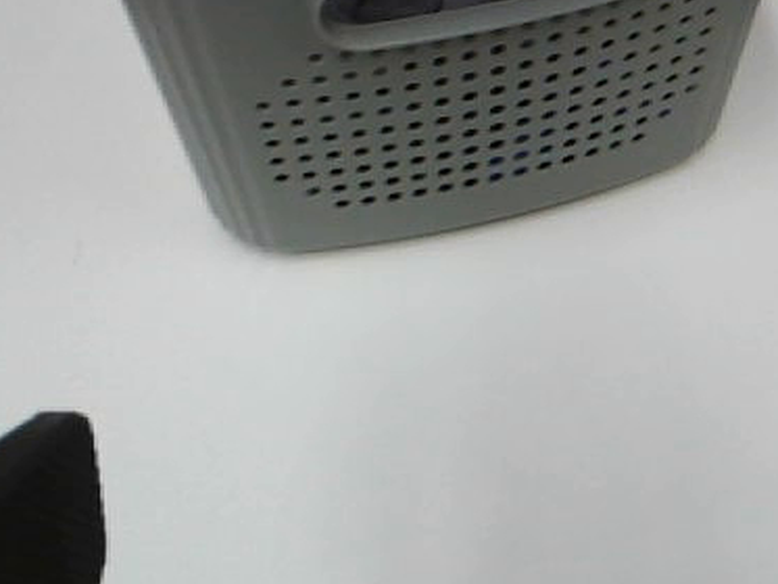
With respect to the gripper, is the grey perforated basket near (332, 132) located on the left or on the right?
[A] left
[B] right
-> A
